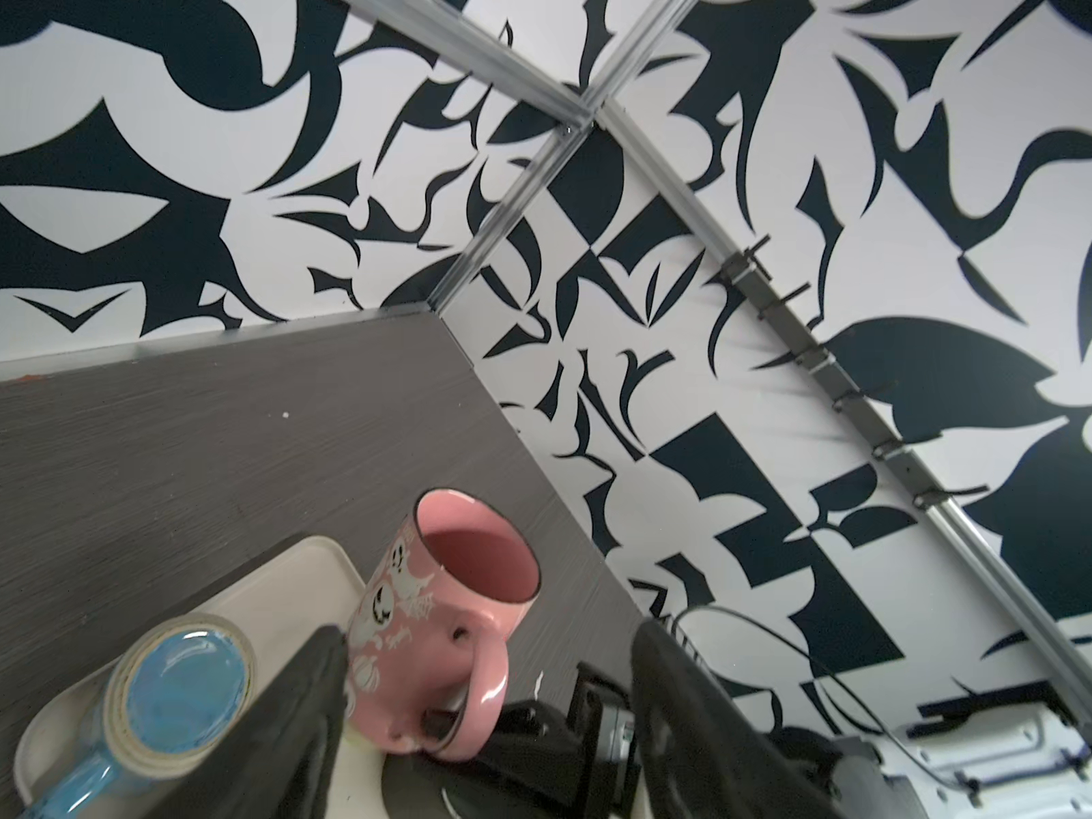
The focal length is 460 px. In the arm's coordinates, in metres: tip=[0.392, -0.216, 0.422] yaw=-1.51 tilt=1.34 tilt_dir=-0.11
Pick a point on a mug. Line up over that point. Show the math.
Mug: pixel (452, 590)
Where the gripper would land: below the image
Error right in the image ≈ 0.057 m
Error up in the image ≈ 0.069 m
Image right, in the arm's axes = (cos(yaw), sin(yaw)) = (cos(-1.51), sin(-1.51)) = (0.061, -0.998)
Image up, in the arm's axes = (-sin(yaw), cos(yaw)) = (0.998, 0.061)
Move = error right * image right + error up * image up = 0.057 * (0.061, -0.998) + 0.069 * (0.998, 0.061) = (0.072, -0.053) m
New position = tip + move = (0.392, -0.216) + (0.072, -0.053) = (0.464, -0.269) m
Length of the move = sqrt(0.072^2 + (-0.053)^2) = 0.089 m
Already lined up (within 0.02 m)? 0.089 >= 0.02, so no
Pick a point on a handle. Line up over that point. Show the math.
Handle: pixel (489, 675)
Where the gripper would land: below the image
Error right in the image ≈ 0.076 m
Error up in the image ≈ 0.035 m
Image right, in the arm's axes = (cos(yaw), sin(yaw)) = (cos(-1.51), sin(-1.51)) = (0.061, -0.998)
Image up, in the arm's axes = (-sin(yaw), cos(yaw)) = (0.998, 0.061)
Move = error right * image right + error up * image up = 0.076 * (0.061, -0.998) + 0.035 * (0.998, 0.061) = (0.040, -0.074) m
New position = tip + move = (0.392, -0.216) + (0.040, -0.074) = (0.432, -0.290) m
Length of the move = sqrt(0.040^2 + (-0.074)^2) = 0.084 m
Already lined up (within 0.02 m)? 0.084 >= 0.02, so no
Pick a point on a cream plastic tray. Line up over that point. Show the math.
Cream plastic tray: pixel (302, 592)
Where the gripper would land: below the image
Error right in the image ≈ 0.064 m
Error up in the image ≈ 0.181 m
Image right, in the arm's axes = (cos(yaw), sin(yaw)) = (cos(-1.51), sin(-1.51)) = (0.061, -0.998)
Image up, in the arm's axes = (-sin(yaw), cos(yaw)) = (0.998, 0.061)
Move = error right * image right + error up * image up = 0.064 * (0.061, -0.998) + 0.181 * (0.998, 0.061) = (0.185, -0.053) m
New position = tip + move = (0.392, -0.216) + (0.185, -0.053) = (0.577, -0.269) m
Length of the move = sqrt(0.185^2 + (-0.053)^2) = 0.192 m
Already lined up (within 0.02 m)? 0.192 >= 0.02, so no
